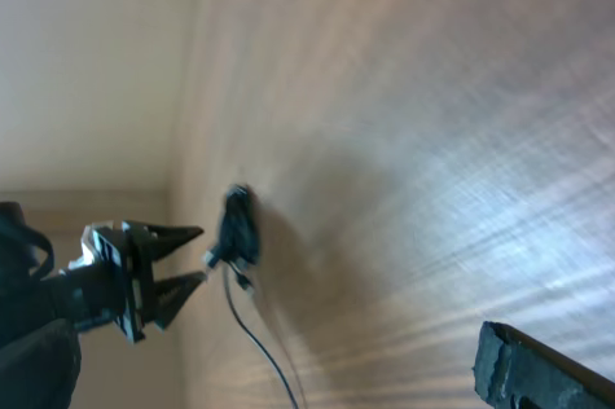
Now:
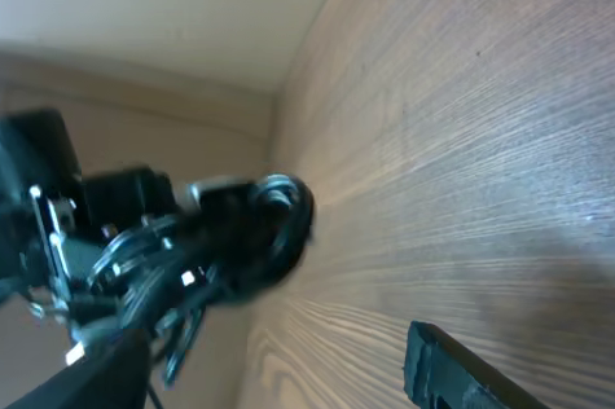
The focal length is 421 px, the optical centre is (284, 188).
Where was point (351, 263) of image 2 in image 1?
[239, 315]
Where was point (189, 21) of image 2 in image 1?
[61, 139]
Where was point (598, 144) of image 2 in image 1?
[333, 151]
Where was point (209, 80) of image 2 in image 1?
[96, 190]
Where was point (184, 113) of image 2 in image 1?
[77, 227]
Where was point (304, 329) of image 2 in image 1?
[224, 399]
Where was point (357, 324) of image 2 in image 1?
[254, 369]
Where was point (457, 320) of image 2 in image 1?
[304, 324]
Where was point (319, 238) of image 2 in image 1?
[216, 305]
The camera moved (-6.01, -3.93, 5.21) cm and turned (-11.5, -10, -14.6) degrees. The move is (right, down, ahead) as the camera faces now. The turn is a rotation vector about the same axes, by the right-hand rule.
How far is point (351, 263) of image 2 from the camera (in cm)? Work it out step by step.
Match in image 1: (239, 315)
Lens distortion: small
Without the rotation = (239, 315) rotated by (11.5, 10, 14.6) degrees = (294, 222)
Disparity in x = 294 − 351 = -57 px
Pixels from centre = 294 − 284 = 10 px
Depth = (focal length × move right − pixels from centre × move ahead) ÷ disparity = (421 × (-6.01) − 10 × 5.21) ÷ (-57) = (-2530.21 − 52.1) ÷ (-57) = -2582.31 ÷ (-57) = 45.3 cm
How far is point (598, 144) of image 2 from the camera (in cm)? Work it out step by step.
Match in image 1: (333, 151)
Lens distortion: small
Without the rotation = (333, 151) rotated by (11.5, 10, 14.6) degrees = (432, 85)
Disparity in x = 432 − 598 = -166 px
Pixels from centre = 432 − 284 = 148 px
Depth = (focal length × move right − pixels from centre × move ahead) ÷ disparity = (421 × (-6.01) − 148 × 5.21) ÷ (-166) = (-2530.21 − 771.08) ÷ (-166) = -3301.29 ÷ (-166) = 19.9 cm
